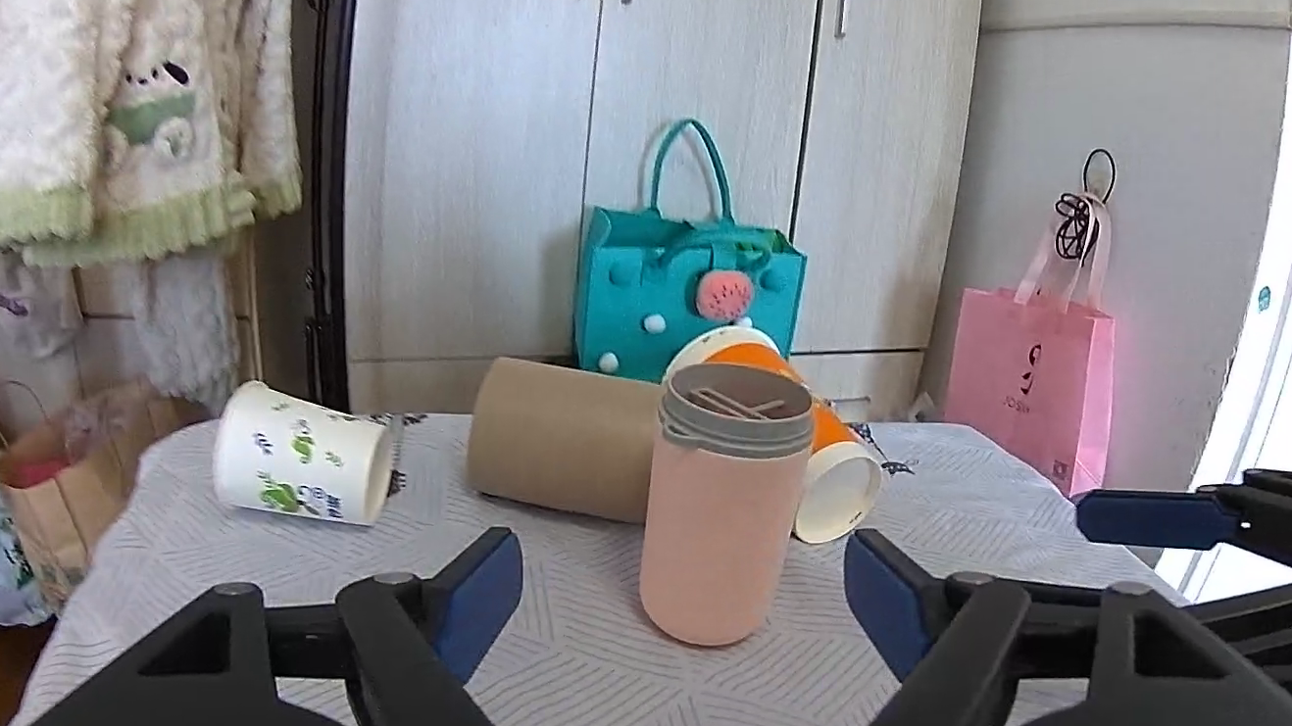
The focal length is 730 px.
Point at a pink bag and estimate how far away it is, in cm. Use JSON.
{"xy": [1034, 356], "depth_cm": 100.5}
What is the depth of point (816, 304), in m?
1.237
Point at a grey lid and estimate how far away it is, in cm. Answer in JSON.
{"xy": [728, 409], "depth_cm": 27.7}
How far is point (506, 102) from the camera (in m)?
0.951
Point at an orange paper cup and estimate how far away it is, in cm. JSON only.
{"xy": [843, 479], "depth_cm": 37.7}
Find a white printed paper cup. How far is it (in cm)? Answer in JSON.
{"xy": [299, 458], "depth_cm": 31.2}
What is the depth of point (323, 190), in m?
0.916
